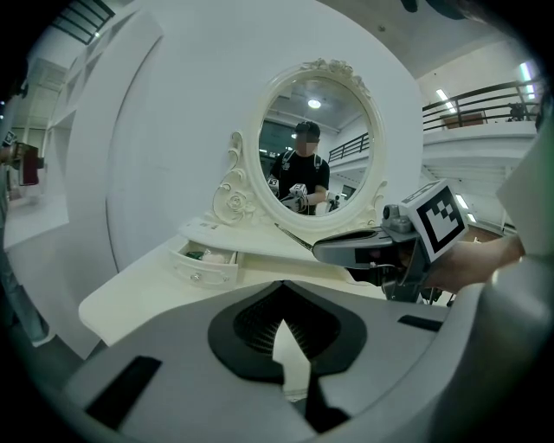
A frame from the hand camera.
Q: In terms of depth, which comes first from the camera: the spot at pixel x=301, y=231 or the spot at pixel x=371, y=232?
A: spot at pixel x=371, y=232
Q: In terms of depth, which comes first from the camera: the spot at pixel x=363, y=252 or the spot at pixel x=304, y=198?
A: spot at pixel x=363, y=252
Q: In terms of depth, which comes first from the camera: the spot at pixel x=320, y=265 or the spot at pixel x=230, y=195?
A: spot at pixel x=230, y=195
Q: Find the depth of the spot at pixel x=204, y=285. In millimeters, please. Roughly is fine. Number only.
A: 268
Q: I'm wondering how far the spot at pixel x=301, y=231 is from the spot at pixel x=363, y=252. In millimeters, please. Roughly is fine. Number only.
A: 340
